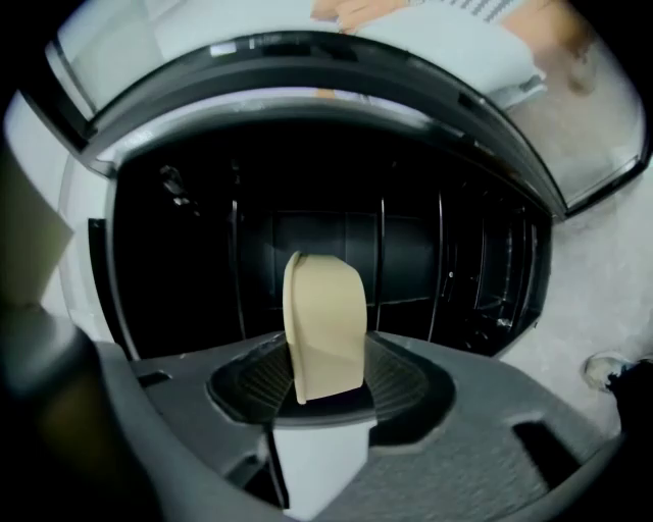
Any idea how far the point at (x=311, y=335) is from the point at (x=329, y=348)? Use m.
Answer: It's about 0.014 m.
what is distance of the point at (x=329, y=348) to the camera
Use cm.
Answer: Its depth is about 8.8 cm.
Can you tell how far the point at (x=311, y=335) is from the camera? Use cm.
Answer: I'd say 8.7 cm.
